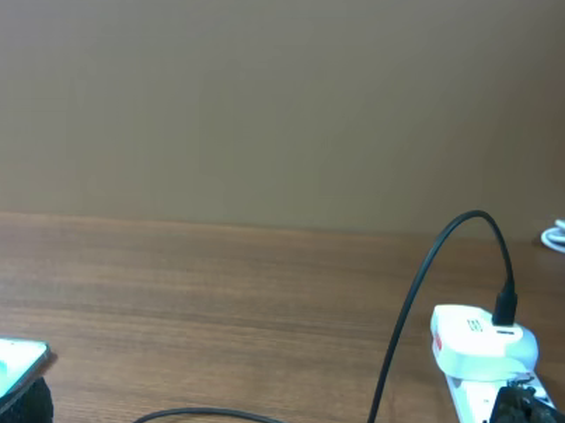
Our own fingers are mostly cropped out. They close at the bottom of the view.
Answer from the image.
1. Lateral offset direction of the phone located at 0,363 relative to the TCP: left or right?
Left
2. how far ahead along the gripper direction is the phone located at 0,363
Roughly 21.6 centimetres
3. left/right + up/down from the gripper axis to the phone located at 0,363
Left 21.9 centimetres, down 16.9 centimetres
